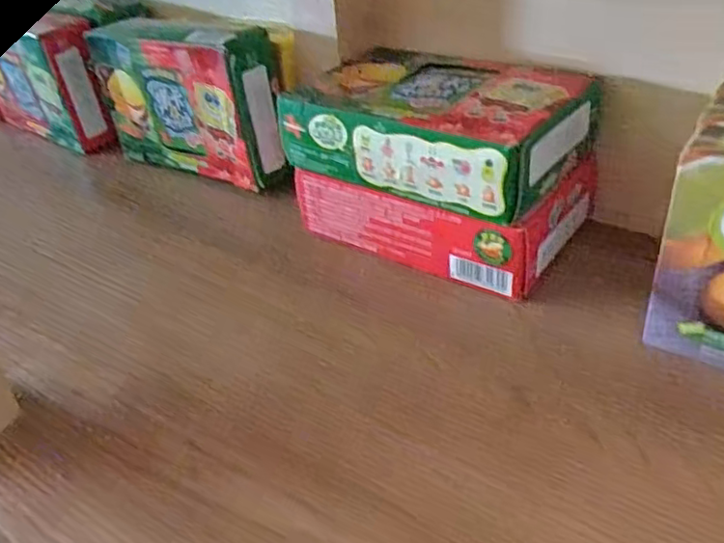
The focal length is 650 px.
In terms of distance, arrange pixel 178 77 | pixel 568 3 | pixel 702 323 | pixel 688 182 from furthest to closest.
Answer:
pixel 178 77 → pixel 568 3 → pixel 702 323 → pixel 688 182

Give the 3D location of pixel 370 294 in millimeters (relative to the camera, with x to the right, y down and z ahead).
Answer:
(4, 12, 330)

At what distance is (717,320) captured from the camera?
0.26 meters

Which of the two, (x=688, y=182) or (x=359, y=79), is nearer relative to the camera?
(x=688, y=182)

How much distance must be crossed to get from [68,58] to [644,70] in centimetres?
38.4

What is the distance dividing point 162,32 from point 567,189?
256 mm

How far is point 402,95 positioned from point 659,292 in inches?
5.98

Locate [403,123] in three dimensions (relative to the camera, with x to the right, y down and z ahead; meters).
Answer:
(0.019, -0.068, 0.300)

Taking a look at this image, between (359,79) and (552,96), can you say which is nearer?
(552,96)

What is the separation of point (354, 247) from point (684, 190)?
171 mm

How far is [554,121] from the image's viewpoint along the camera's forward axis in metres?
0.29

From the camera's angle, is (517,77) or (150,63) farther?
(150,63)

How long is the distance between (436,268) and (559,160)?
0.08m

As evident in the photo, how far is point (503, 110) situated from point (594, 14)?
0.286 feet

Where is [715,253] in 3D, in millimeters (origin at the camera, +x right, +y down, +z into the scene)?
(131, -7, 241)

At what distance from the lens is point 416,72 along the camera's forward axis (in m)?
0.35

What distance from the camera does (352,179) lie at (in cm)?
33.6

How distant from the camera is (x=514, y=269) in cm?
30.4

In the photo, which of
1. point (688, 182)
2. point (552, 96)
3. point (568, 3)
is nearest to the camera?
point (688, 182)

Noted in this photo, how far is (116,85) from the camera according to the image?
1.499 feet

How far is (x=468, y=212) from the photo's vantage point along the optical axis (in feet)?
0.98

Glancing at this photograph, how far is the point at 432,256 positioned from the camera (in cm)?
32.8

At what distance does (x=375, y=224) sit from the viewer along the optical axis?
13.44 inches
